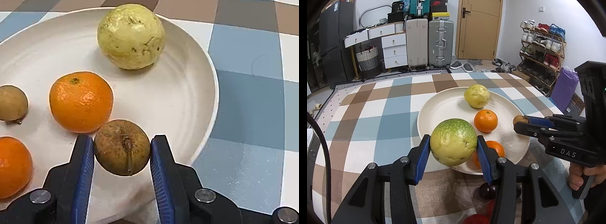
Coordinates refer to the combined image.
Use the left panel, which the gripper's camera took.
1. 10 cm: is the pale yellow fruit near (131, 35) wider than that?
No
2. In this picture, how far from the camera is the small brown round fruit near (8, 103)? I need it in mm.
171
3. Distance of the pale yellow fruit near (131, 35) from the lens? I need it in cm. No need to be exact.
17
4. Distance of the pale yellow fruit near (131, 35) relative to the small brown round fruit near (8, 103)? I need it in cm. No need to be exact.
9
